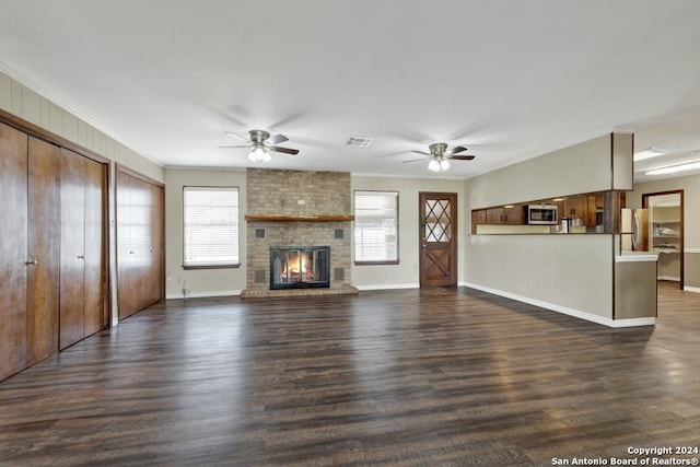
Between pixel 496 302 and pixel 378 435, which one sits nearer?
pixel 378 435

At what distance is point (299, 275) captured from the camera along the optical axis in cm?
689

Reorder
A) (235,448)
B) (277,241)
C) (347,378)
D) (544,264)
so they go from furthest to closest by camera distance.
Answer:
1. (277,241)
2. (544,264)
3. (347,378)
4. (235,448)

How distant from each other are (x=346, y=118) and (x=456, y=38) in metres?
1.76

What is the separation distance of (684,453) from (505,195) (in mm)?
5101

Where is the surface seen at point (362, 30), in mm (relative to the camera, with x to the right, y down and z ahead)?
(87, -1411, 2166)

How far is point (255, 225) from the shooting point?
22.0 feet

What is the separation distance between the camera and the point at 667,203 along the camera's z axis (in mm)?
7570

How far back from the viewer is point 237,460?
176 cm

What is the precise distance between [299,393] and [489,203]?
5924mm

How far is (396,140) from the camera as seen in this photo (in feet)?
15.4

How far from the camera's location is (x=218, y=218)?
6.61 metres

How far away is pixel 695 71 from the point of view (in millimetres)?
2693

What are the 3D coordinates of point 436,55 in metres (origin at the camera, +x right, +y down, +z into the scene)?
(0.69, -1.41, 2.47)

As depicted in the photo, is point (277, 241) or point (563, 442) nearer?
point (563, 442)

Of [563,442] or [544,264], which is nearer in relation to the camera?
[563,442]

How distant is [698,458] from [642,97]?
10.6ft

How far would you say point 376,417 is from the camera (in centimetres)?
218

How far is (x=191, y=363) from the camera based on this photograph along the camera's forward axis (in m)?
3.09

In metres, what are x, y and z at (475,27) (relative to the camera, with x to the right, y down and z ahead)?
(0.86, -1.41, 2.14)

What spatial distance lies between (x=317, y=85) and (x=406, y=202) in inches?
192

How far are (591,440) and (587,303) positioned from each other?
11.0 ft

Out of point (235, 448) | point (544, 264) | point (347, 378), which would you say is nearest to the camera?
point (235, 448)
